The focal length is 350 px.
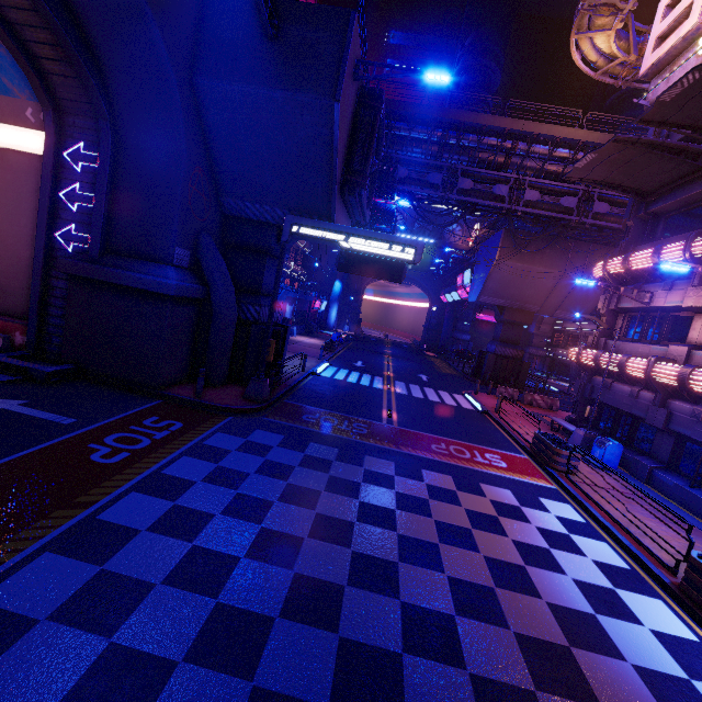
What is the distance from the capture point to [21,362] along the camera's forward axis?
39.2 feet

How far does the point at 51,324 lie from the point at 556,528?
1815 cm

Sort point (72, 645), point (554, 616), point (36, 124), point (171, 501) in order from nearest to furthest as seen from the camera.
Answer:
point (72, 645), point (554, 616), point (171, 501), point (36, 124)

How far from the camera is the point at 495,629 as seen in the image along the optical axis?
562 centimetres

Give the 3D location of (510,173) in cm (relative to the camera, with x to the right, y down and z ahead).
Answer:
(1198, -1330, 2634)

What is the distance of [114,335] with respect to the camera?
41.6 ft

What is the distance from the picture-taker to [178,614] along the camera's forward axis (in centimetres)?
477

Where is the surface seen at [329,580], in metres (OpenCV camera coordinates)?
(-0.36, 3.86, 5.90)

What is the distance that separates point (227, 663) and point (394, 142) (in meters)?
30.5

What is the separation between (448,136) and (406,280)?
39.5 metres

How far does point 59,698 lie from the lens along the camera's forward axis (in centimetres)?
363

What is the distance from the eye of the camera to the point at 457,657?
5004 mm

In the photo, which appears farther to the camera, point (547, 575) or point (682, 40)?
point (682, 40)

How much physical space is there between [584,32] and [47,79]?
2857 cm

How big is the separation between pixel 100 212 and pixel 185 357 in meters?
5.87

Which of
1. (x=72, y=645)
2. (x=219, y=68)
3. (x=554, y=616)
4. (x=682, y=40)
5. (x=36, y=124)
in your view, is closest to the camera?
(x=72, y=645)

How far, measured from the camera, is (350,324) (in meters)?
63.7

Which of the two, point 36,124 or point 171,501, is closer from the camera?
point 171,501

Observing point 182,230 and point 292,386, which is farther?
point 292,386

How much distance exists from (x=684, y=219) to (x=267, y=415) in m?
19.8

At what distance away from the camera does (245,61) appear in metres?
11.4

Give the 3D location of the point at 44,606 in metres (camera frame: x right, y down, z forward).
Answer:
(-3.95, 3.29, 4.52)

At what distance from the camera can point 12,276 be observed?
45.3ft
